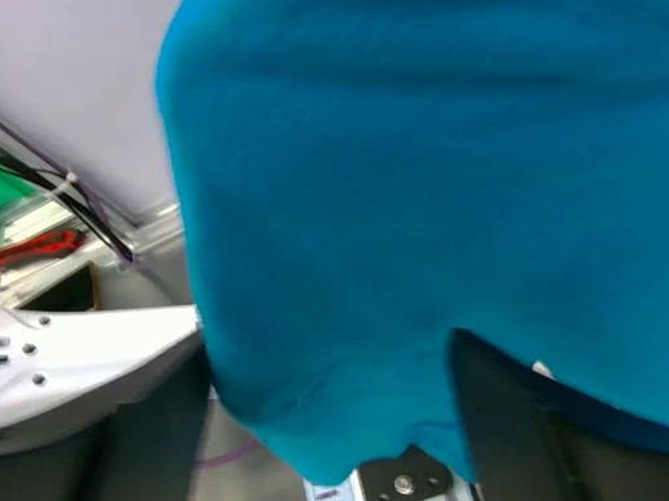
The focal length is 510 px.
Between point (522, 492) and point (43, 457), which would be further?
point (522, 492)

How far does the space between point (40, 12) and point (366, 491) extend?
0.47m

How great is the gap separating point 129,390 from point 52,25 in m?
0.44

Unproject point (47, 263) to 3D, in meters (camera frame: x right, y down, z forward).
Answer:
(-0.382, 0.017, 0.667)

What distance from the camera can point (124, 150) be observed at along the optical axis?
54.6cm

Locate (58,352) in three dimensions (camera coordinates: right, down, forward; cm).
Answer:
(-14.9, 5.5, 26.8)

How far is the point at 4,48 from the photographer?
1.417 feet

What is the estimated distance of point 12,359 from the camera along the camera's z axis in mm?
260

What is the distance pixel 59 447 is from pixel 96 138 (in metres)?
0.52

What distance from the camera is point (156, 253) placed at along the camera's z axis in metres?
0.61

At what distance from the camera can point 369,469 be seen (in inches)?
15.41

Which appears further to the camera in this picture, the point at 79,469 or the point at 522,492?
the point at 522,492

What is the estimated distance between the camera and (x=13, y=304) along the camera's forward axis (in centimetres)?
65.1

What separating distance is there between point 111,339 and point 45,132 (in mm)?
325

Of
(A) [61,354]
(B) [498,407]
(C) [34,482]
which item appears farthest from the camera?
(A) [61,354]

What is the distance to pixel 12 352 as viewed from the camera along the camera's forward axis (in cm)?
26.3

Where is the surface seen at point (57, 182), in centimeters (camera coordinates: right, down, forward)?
(-29.2, -7.2, 53.4)

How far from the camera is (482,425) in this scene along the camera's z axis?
119mm

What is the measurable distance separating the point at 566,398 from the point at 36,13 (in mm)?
487

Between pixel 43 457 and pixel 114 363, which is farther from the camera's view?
pixel 114 363

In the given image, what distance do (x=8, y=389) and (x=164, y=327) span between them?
8.2 centimetres

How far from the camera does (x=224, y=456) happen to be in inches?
17.65

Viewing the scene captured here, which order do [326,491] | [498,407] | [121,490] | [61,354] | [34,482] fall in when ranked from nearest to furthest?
1. [34,482]
2. [121,490]
3. [498,407]
4. [61,354]
5. [326,491]
